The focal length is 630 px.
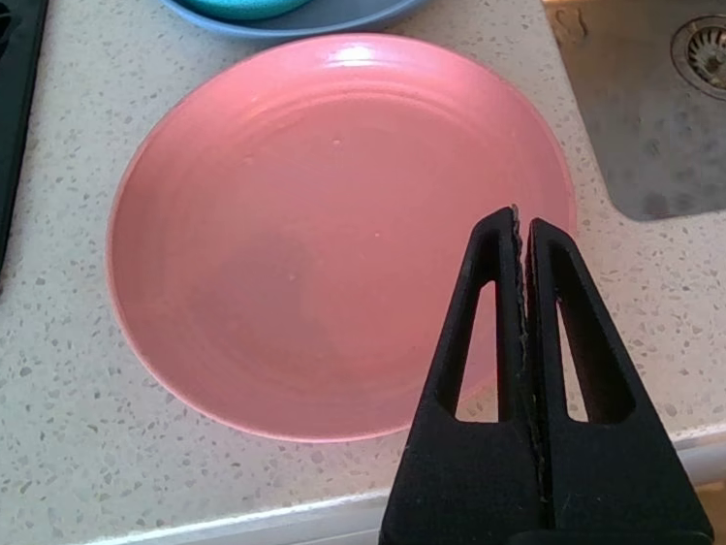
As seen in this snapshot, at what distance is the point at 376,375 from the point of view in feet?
0.891

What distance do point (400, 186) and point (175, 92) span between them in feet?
0.456

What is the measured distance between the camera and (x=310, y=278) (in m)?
0.298

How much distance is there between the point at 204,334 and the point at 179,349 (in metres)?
0.013

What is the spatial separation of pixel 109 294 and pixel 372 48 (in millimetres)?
174

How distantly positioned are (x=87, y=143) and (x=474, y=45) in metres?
0.216

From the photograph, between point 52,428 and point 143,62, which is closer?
point 52,428

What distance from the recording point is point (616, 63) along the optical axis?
24.19 inches

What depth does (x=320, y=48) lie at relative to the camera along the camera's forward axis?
0.324 meters

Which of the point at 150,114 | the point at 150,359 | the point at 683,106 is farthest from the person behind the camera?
the point at 683,106

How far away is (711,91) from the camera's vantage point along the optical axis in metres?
0.587

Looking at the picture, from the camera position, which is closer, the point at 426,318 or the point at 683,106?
the point at 426,318

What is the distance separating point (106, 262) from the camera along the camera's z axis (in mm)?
289

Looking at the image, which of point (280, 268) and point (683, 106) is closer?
point (280, 268)

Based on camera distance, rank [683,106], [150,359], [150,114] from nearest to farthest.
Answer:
1. [150,359]
2. [150,114]
3. [683,106]

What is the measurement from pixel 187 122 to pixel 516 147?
159 mm

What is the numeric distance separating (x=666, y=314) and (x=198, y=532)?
219 mm

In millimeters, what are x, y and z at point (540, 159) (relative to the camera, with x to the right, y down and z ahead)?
(84, -53, 288)

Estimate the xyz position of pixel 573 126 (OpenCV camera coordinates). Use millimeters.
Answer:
(112, -78, 323)

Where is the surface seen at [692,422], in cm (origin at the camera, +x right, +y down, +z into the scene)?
(13.9, 6.4, 25.0)

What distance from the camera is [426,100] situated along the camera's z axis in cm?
32.0

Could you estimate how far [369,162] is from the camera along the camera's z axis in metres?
0.318

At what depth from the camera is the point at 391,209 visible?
30.7 centimetres
